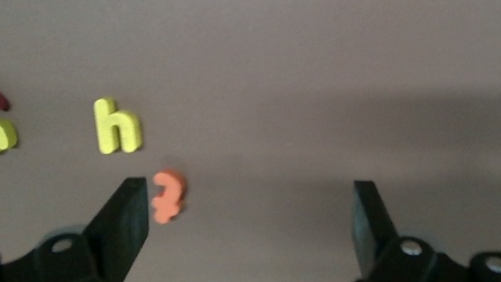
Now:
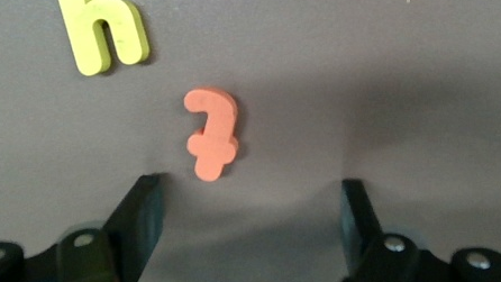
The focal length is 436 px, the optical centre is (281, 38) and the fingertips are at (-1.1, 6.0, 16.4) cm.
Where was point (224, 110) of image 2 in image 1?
[175, 186]
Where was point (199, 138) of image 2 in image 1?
[159, 199]
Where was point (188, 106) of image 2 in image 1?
[155, 181]
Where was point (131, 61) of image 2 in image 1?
[129, 150]
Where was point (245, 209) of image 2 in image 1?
[181, 241]
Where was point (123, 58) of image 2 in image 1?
[124, 148]
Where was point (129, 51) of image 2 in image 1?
[129, 145]
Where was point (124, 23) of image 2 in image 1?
[128, 129]
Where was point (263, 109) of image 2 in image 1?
[199, 186]
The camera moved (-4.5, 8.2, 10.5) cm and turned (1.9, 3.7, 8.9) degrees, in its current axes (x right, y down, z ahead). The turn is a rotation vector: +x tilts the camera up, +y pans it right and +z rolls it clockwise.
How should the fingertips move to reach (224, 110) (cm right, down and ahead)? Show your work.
Match in image 1: (175, 186)
Lens distortion: small
Corrected for the turn = (175, 186) rotated by (-1.9, -3.7, -8.9) degrees = (169, 222)
Disparity in y = 222 - 110 = 112 px
Pixels from centre = 222 - 38 = 184 px
Depth = (focal length * move down - pixels from centre * move ahead) / disparity = (436 * 8.2 - 184 * 10.5) / 112 = (3575.2 - 1932) / 112 = 1643.2 / 112 = 14.7 cm
Right of the camera = (x - centre x) * depth / focal length = (224 - 281) * 14.7 / 436 = -1.9 cm
Down from the camera = (y - centre y) * depth / focal length = (110 - 38) * 14.7 / 436 = 2.4 cm
From the fingertips = (right, down, depth) - fingertips = (-1.9, 2.4, 14.7) - (-1.1, 6.0, 16.4) = (-0.8, -3.6, -1.7) cm
Between the fingers? no
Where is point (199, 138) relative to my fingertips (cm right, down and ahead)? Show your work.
Match in image 1: (159, 199)
Lens distortion: small
Corrected for the turn = (159, 199) rotated by (-1.9, -3.7, -8.9) degrees = (155, 239)
Disparity in y = 239 - 138 = 101 px
Pixels from centre = 239 - 38 = 201 px
Depth = (focal length * move down - pixels from centre * move ahead) / disparity = (436 * 8.2 - 201 * 10.5) / 101 = (3575.2 - 2110.5) / 101 = 1464.7 / 101 = 14.5 cm
Right of the camera = (x - centre x) * depth / focal length = (199 - 281) * 14.5 / 436 = -2.7 cm
Down from the camera = (y - centre y) * depth / focal length = (138 - 38) * 14.5 / 436 = 3.3 cm
From the fingertips = (right, down, depth) - fingertips = (-2.7, 3.3, 14.5) - (-1.1, 6.0, 16.4) = (-1.6, -2.7, -1.9) cm
Between the fingers? no
